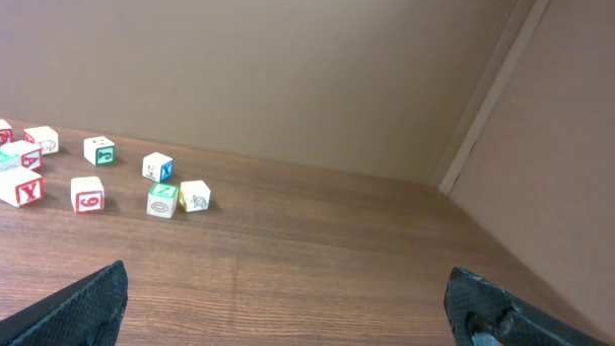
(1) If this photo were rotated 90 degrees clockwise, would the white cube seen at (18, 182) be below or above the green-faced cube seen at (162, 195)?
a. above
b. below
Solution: a
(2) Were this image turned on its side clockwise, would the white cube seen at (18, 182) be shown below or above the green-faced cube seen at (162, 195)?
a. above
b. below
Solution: a
